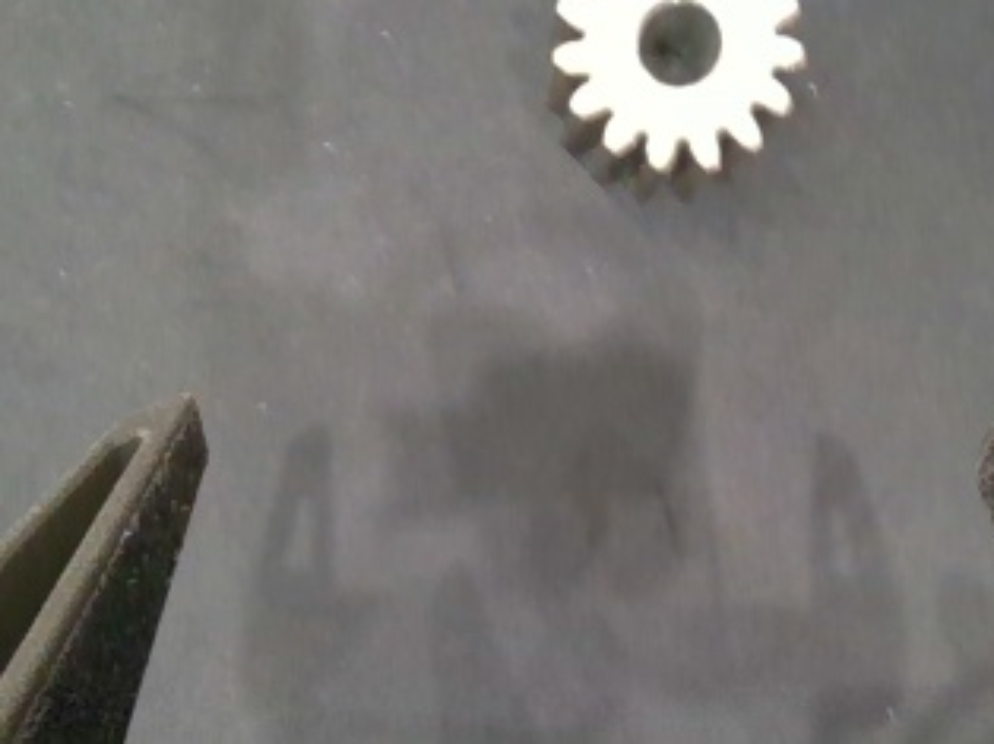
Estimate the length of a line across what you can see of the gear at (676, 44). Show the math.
Physical span ~ 4.0 cm
Edge pixels: (565, 44), (799, 44)
Span in pixels = 799 - 565 = 234 px
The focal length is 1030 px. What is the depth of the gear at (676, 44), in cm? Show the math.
Distance from the camera = focal length * physical span / span in pixels = 1030 * 4.0 / 234 = 17.6 cm
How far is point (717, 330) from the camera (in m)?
0.201
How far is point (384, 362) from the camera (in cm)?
19.9
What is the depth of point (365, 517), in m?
0.201
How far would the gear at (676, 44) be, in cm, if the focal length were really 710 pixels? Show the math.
Distance from the camera = focal length * physical span / span in pixels = 710 * 4.0 / 234 = 12.1 cm
